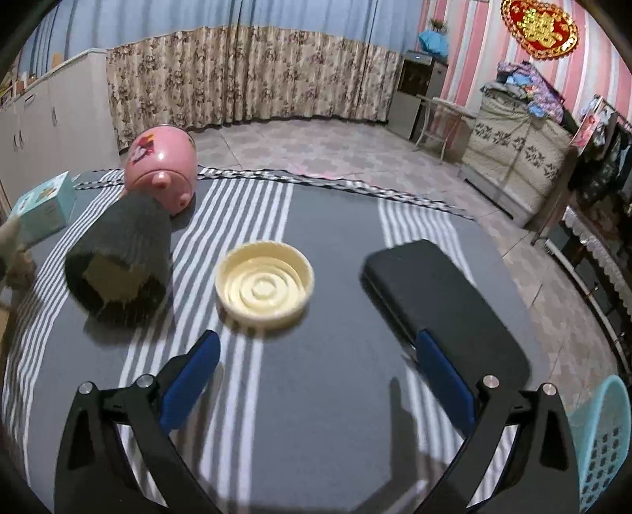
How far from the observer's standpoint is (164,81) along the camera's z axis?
1.249 m

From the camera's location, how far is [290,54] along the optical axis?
5.226ft

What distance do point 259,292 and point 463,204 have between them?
1.651 meters

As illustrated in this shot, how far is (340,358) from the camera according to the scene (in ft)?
0.447

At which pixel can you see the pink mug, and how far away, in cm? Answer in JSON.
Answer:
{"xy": [162, 174], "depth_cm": 15.9}

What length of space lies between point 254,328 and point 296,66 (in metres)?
2.398

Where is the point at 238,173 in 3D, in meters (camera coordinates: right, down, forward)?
(-0.090, -0.099, 0.258)

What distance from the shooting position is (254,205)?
22.5cm

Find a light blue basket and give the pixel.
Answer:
(604,443)

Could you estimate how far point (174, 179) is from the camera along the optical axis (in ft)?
0.553

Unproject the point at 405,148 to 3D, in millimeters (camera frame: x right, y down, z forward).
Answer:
(824, -1040, 2004)

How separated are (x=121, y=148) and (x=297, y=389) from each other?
2.249 m

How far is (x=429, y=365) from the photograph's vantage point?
0.089 metres

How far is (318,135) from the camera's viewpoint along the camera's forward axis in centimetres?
186.9

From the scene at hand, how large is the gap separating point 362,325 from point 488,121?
2054mm

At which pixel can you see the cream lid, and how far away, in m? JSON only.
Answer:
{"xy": [264, 288], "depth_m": 0.153}

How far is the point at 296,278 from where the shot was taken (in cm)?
15.6

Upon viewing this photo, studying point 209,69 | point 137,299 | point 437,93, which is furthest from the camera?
point 437,93

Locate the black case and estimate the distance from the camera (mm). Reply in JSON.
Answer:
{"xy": [442, 308], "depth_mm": 150}

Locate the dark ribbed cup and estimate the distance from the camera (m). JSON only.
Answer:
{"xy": [119, 252], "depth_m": 0.094}

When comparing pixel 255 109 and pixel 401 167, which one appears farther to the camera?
pixel 255 109

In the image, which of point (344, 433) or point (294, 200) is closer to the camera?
point (344, 433)
